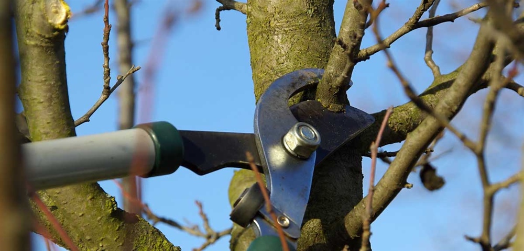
the green rubber grip seen at (164, 147) z-depth - 600 mm
the lopper handle pole seen at (103, 156) grip opening - 26 mm
the silver nut seen at (302, 140) width, estimated - 23 mm
